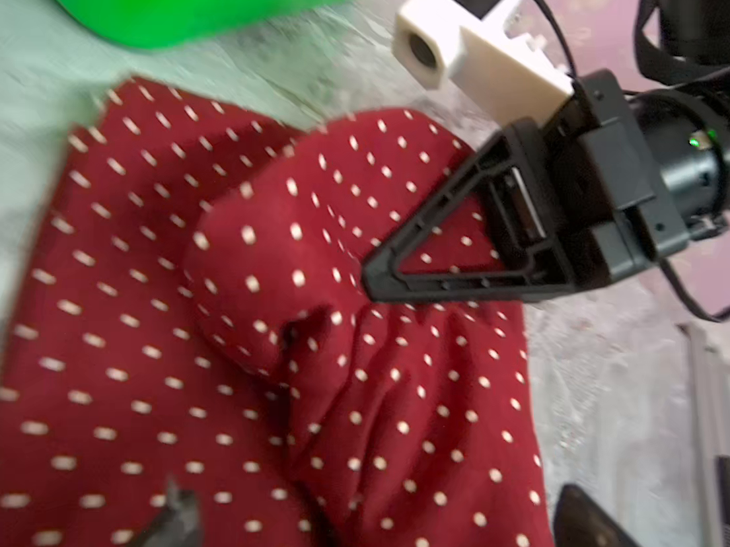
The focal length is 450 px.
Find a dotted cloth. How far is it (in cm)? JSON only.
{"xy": [206, 357], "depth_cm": 16.5}
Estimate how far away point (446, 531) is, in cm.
14.0
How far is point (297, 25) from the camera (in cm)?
33.1
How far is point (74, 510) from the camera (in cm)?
12.2
